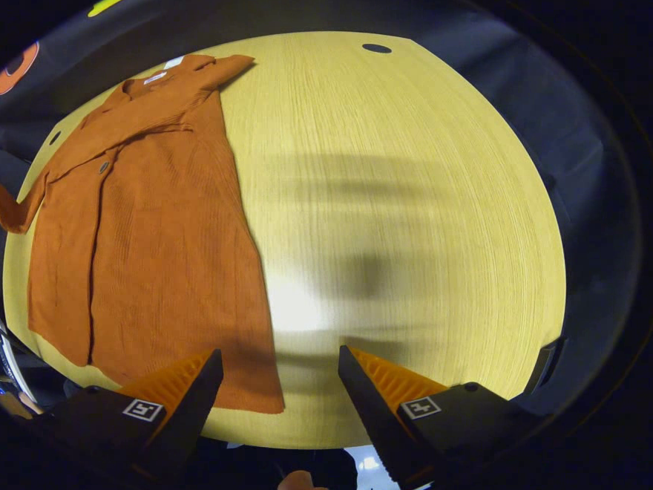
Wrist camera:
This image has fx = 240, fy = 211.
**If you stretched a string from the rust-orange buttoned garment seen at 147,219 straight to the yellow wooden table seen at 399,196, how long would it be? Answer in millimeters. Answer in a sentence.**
The estimated distance from the yellow wooden table seen at 399,196 to the rust-orange buttoned garment seen at 147,219 is 246 mm.

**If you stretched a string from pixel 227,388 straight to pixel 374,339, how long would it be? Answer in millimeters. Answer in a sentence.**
The estimated distance from pixel 374,339 to pixel 227,388 is 130 mm.

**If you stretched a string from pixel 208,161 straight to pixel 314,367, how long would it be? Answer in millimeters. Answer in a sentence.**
The estimated distance from pixel 314,367 to pixel 208,161 is 238 mm.

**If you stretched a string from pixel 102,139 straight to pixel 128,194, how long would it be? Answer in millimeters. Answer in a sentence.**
The estimated distance from pixel 128,194 to pixel 102,139 is 180 mm.

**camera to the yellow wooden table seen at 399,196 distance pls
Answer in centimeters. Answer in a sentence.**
Along the camera's viewing axis, the yellow wooden table seen at 399,196 is 20.4 cm out.

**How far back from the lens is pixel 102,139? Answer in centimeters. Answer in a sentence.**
The range from the camera to pixel 102,139 is 21.3 cm.

